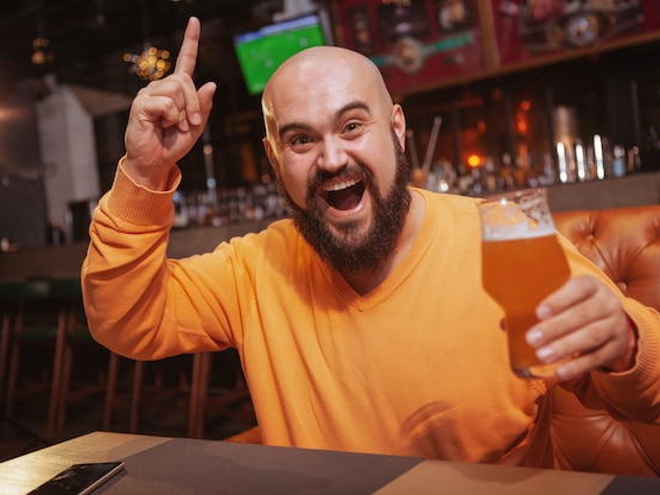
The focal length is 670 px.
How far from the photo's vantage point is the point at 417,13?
491 centimetres

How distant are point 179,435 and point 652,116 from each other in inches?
163

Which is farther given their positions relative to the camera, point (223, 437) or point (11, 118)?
point (11, 118)

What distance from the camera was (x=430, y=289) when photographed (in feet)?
4.15

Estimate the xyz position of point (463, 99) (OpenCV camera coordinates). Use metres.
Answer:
(1.16, -1.29, 5.75)

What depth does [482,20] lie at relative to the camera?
182 inches

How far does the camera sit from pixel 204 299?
1.46 m

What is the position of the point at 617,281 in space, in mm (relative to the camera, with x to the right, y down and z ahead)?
(699, 84, 1600)

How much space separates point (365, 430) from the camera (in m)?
1.25

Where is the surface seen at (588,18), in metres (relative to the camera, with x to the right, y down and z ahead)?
(1.68, -1.49, 4.29)

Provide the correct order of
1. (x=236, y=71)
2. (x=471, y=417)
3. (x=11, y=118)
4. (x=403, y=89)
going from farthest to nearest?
(x=11, y=118) > (x=236, y=71) > (x=403, y=89) > (x=471, y=417)

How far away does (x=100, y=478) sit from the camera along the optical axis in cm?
88

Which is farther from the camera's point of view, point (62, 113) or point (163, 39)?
point (62, 113)

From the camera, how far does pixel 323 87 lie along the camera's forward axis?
4.31 feet

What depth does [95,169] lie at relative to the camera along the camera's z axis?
8611 mm

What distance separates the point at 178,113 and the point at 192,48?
0.19 meters

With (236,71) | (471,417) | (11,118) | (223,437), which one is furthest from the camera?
(11,118)

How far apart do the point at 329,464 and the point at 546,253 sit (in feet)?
1.27

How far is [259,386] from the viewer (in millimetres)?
1373

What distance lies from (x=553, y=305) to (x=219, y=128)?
7087 millimetres

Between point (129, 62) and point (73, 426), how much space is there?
3914 mm

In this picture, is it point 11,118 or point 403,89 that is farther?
point 11,118

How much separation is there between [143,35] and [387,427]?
21.9 ft
